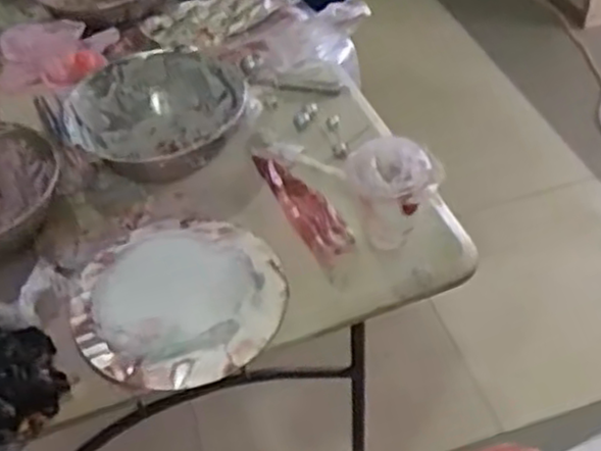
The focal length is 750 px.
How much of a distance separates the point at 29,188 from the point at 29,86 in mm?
255

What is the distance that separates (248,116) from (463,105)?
102.2cm

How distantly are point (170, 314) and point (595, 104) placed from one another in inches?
72.35

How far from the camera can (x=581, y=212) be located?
75.87 inches

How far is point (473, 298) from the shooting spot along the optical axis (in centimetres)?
189.3

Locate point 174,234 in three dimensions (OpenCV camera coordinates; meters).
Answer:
(-0.159, 0.011, 0.946)

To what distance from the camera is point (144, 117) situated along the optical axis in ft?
3.592

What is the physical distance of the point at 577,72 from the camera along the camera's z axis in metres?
2.296

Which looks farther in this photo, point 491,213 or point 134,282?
point 491,213

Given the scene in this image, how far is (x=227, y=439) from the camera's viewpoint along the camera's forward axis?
1.411 metres

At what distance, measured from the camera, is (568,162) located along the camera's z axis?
1.930 meters

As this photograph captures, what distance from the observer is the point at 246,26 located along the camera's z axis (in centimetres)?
125.7

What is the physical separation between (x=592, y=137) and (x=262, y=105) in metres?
1.534

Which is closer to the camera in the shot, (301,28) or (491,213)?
(301,28)

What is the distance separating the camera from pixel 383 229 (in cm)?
87.3

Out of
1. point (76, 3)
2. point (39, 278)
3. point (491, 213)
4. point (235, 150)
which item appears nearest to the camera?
point (39, 278)

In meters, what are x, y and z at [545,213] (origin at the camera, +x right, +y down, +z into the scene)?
(0.644, -0.031, 1.948)

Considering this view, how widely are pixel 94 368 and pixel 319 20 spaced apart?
604mm

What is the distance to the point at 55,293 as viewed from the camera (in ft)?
2.860

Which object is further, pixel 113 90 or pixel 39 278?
pixel 113 90

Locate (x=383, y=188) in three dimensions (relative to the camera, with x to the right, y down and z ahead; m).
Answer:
(0.093, -0.042, 0.837)

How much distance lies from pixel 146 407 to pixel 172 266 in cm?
32.4

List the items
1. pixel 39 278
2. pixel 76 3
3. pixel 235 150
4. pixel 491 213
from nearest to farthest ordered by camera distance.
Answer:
1. pixel 39 278
2. pixel 235 150
3. pixel 76 3
4. pixel 491 213
